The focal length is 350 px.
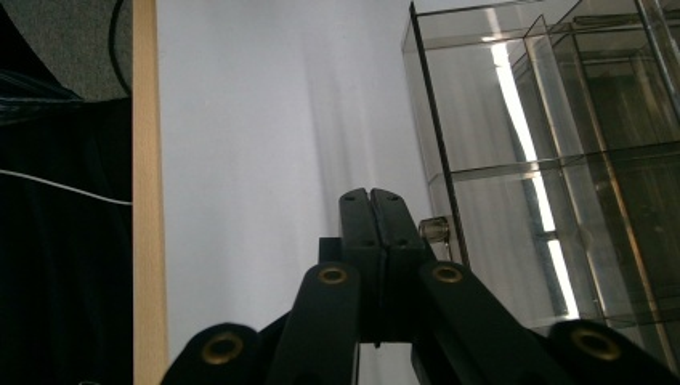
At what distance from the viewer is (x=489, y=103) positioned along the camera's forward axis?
0.250 m

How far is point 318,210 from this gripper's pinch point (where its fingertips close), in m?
0.112

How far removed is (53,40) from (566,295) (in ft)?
3.975

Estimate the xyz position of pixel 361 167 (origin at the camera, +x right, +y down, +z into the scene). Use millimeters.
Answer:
(15, -16, 231)

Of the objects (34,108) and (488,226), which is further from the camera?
(34,108)

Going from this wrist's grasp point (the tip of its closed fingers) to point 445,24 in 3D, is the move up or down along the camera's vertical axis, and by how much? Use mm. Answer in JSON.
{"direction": "up", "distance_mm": 87}

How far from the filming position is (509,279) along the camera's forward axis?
0.732 feet

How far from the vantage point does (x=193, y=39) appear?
0.784 ft

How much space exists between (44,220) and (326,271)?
252mm

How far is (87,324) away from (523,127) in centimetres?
32.5

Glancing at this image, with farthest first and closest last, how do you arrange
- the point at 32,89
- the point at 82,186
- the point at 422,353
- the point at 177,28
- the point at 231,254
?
the point at 32,89
the point at 82,186
the point at 177,28
the point at 231,254
the point at 422,353

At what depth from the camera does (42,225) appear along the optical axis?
9.05 inches

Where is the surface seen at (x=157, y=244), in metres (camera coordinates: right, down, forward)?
(-0.111, 0.032, 0.212)

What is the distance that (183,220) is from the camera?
212 millimetres

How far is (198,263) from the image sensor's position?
208 millimetres

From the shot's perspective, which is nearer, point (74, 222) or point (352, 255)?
point (352, 255)

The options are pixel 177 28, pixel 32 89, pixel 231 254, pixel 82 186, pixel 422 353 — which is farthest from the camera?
pixel 32 89

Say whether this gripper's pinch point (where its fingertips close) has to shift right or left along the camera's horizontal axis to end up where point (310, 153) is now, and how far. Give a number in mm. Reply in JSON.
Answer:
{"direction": "left", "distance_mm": 28}

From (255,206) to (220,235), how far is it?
27 mm

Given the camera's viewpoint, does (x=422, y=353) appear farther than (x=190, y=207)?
No

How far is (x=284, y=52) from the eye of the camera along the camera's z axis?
244 millimetres

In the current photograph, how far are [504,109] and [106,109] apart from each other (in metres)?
0.329

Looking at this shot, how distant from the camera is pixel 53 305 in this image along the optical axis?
0.715 ft

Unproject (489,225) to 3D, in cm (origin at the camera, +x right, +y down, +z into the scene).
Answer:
(10.0, 2.2, 23.0)

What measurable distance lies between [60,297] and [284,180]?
0.531 feet

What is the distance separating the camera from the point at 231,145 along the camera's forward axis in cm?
22.6

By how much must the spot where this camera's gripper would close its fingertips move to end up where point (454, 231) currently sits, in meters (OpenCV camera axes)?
(0.037, 0.009, 0.027)
